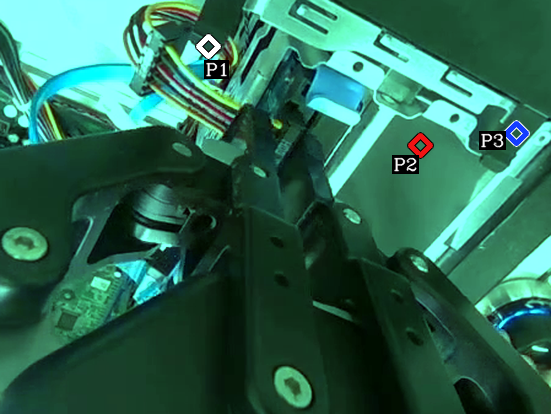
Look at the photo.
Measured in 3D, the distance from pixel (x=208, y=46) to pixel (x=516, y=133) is 92 mm.
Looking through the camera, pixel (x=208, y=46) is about 123 mm away.
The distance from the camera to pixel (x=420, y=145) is 237 mm.
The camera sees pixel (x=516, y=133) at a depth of 146 mm.
